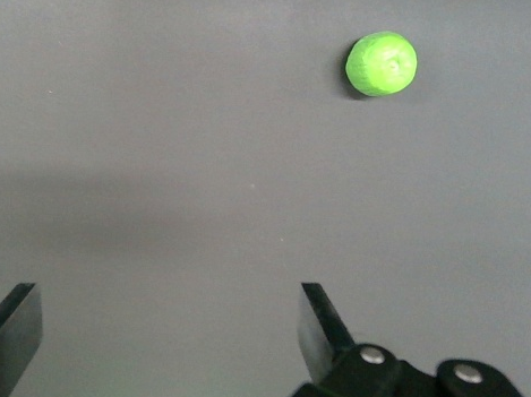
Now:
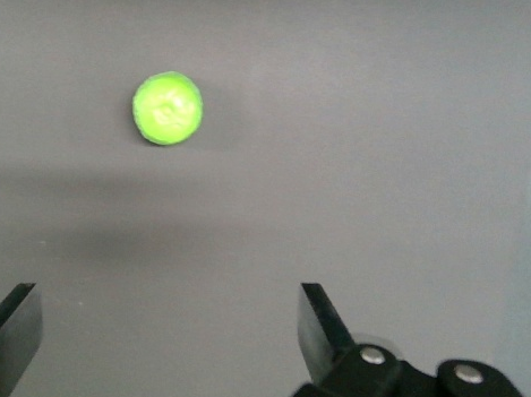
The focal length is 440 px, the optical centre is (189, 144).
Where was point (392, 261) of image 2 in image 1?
out of view
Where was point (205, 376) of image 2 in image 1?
[385, 305]
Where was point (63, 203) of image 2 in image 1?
[273, 149]
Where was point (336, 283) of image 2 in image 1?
[510, 223]
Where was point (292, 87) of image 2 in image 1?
[483, 45]
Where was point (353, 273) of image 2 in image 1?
[527, 214]
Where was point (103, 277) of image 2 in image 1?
[303, 216]
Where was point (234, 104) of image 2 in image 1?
[430, 61]
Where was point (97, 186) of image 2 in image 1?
[304, 134]
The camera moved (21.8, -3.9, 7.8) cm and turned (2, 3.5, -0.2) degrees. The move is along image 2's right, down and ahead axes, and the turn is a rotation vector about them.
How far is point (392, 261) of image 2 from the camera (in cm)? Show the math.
Match in image 1: out of view, so can't triangulate
Estimated depth ≈ 52.8 cm
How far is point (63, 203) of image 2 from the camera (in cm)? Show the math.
Match in image 1: (273, 149)
Lens distortion: small
Corrected for the turn = (273, 149) rotated by (-2, -3.5, 0.2) degrees = (245, 164)
Shift in x = 245 − 63 = 182 px
Pixels from centre = 245 − 189 = 56 px
Depth = (focal length × move right − pixels from centre × move ahead) / shift = (440 × 21.8 − 56 × 7.8) / 182 = (9592 − 436.8) / 182 = 9155.2 / 182 = 50.3 cm
